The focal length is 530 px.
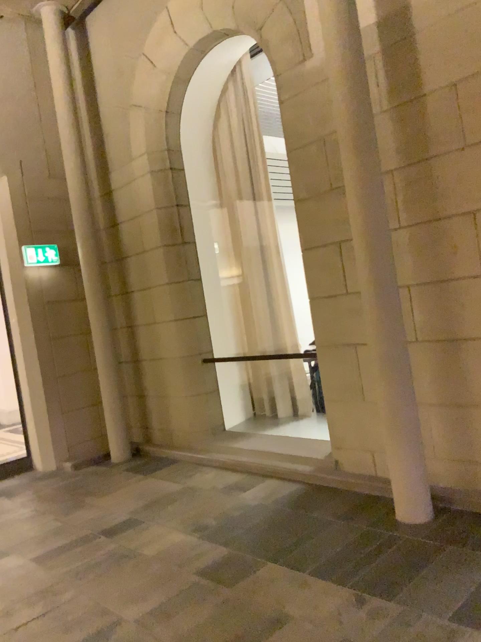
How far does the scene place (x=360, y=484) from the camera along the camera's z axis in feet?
12.3

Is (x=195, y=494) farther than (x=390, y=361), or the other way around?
(x=195, y=494)

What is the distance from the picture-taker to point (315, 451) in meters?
4.50

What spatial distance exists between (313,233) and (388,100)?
1071mm

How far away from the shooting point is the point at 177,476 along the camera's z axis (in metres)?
4.64

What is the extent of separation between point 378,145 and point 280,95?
4.28 feet

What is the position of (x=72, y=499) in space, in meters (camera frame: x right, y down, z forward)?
(-1.38, 1.53, 4.42)

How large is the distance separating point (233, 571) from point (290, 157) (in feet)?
9.67

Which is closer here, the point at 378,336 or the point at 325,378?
the point at 378,336

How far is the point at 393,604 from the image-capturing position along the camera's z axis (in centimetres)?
236

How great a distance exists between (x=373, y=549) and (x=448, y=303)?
1.57 metres

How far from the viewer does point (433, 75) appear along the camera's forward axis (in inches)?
130

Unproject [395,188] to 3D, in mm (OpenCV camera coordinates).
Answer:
(1038, -835, 3545)

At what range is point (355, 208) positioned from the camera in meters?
3.15

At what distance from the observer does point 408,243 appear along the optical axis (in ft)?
11.7

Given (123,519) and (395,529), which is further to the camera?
(123,519)

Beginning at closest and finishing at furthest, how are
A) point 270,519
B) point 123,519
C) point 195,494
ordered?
1. point 270,519
2. point 123,519
3. point 195,494

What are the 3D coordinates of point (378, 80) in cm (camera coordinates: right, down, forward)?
(92, -155, 354)

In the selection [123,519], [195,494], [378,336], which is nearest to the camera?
[378,336]

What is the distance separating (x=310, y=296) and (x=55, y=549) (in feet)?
8.42

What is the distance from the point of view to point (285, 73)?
4141mm

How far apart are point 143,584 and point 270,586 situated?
0.72 meters

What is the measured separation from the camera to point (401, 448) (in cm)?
311
